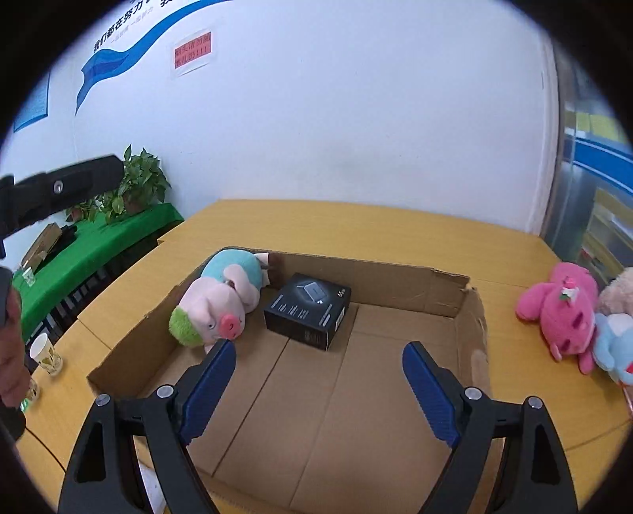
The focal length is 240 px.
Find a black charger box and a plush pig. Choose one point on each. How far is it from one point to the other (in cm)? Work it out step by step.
Black charger box: pixel (309, 310), depth ~ 34.1 cm
Plush pig: pixel (218, 305), depth ~ 30.2 cm
Gap across the image ~ 12.0 cm
Depth gap = 34.1 - 30.2 = 3.9 cm
Distance = sqrt(gap across the image**2 + depth gap**2) = sqrt(12.0**2 + 3.9**2) = 12.6 cm
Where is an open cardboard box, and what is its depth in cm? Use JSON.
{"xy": [467, 305], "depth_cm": 32.9}
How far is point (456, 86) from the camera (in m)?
0.51
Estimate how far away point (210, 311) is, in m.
0.29
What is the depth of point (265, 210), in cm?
84.3
